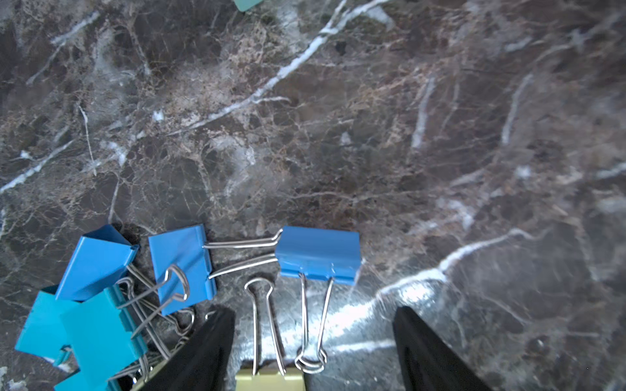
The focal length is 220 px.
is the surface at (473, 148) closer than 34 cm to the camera Yes
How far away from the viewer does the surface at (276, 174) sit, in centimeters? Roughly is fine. About 16 cm from the camera.
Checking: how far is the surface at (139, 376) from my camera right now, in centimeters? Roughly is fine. 17 cm, roughly.
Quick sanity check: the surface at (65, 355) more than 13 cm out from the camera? Yes
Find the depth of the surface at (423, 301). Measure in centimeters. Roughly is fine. The surface at (423, 301) sits about 15 cm away.
